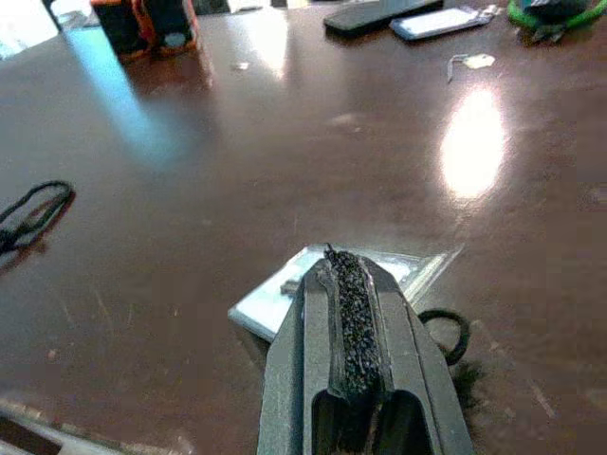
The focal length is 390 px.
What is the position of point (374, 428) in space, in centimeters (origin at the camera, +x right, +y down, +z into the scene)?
(1.3, 3.7, 7.0)

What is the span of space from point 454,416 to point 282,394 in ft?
0.096

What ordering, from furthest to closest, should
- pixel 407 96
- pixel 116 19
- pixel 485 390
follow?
pixel 116 19, pixel 407 96, pixel 485 390

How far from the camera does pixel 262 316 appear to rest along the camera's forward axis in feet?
0.535

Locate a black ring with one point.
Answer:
(446,332)

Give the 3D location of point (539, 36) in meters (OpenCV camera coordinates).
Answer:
(0.239, -0.192, 0.392)

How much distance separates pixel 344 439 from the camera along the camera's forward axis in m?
0.070

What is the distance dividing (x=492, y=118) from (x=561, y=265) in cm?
15.0

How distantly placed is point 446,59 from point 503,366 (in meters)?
0.338

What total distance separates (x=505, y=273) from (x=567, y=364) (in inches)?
1.82

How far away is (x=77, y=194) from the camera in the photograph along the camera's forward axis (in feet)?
1.019

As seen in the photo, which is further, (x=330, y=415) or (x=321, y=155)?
(x=321, y=155)

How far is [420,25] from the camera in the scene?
47.0 cm

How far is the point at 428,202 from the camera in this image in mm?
226

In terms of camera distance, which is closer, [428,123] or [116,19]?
[428,123]

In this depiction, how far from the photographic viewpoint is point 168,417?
0.155m

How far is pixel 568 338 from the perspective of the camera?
15.0 cm

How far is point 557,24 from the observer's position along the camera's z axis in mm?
399
